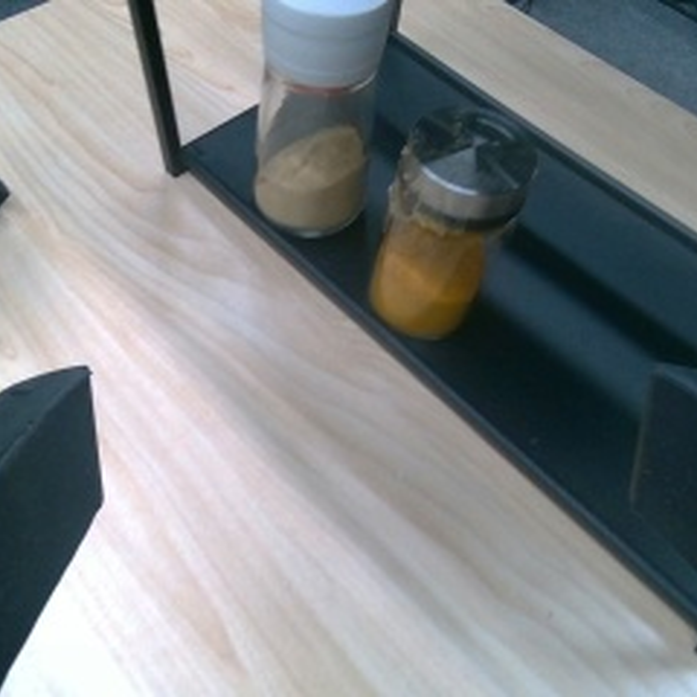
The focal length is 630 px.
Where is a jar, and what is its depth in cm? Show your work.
Pixel: (320, 120)
Edge pixels: (260, 114), (373, 120)
Span in the image = √((373 - 260)² + (120 - 114)²) = 113 px
True span ≈ 5.9 cm
Distance = focal length × true span / span in the image = 630 × 5.9 / 113 = 32.9 cm
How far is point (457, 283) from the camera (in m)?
0.313
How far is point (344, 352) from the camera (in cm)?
35.7
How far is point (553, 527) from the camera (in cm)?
30.9
